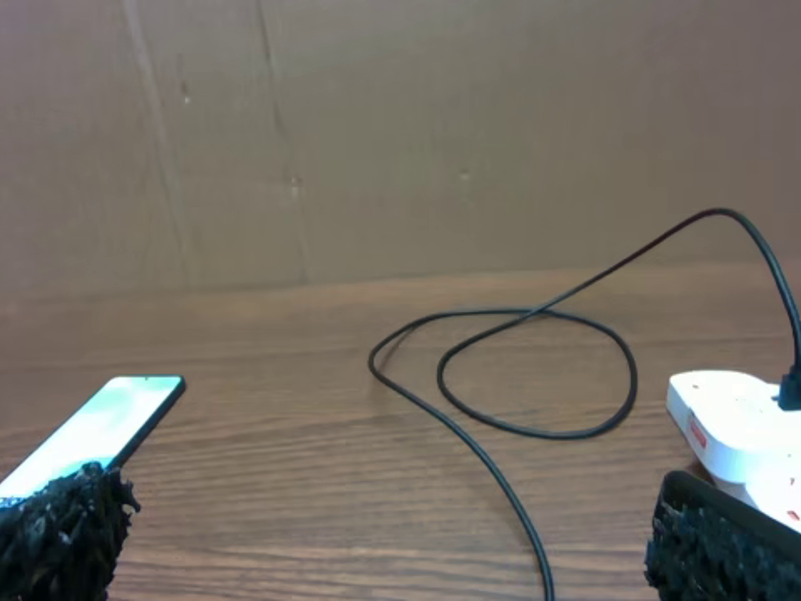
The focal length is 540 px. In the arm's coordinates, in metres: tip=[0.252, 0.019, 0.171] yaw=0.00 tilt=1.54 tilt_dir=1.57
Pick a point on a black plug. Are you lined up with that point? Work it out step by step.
Black plug: pixel (796, 383)
Spot straight below the gripper: below the image
Error right in the image ≈ 0.197 m
Error up in the image ≈ 0.159 m
Image right, in the arm's axes = (cos(yaw), sin(yaw)) = (cos(0.00), sin(0.00)) = (1.000, 0.000)
Image up, in the arm's axes = (-sin(yaw), cos(yaw)) = (0.000, 1.000)
Move = error right × image right + error up × image up = 0.197 × (1.000, 0.000) + 0.159 × (0.000, 1.000) = (0.197, 0.159) m
Goal = tip + move = (0.252, 0.019) + (0.197, 0.159) = (0.449, 0.178) m
Length of the move = √(0.197² + 0.159²) = 0.253 m
Lined up (within 0.02 m)? 0.253 ≥ 0.02, so no
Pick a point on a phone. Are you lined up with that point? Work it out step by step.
Phone: pixel (100, 434)
Spot straight below the gripper: below the image
Error right in the image ≈ -0.244 m
Error up in the image ≈ 0.251 m
Image right, in the arm's axes = (cos(yaw), sin(yaw)) = (cos(0.00), sin(0.00)) = (1.000, 0.000)
Image up, in the arm's axes = (-sin(yaw), cos(yaw)) = (0.000, 1.000)
Move = error right × image right + error up × image up = -0.244 × (1.000, 0.000) + 0.251 × (0.000, 1.000) = (-0.244, 0.251) m
Goal = tip + move = (0.252, 0.019) + (-0.244, 0.251) = (0.008, 0.270) m
Length of the move = √((-0.244)² + 0.251²) = 0.350 m
Lined up (within 0.02 m)? 0.350 ≥ 0.02, so no
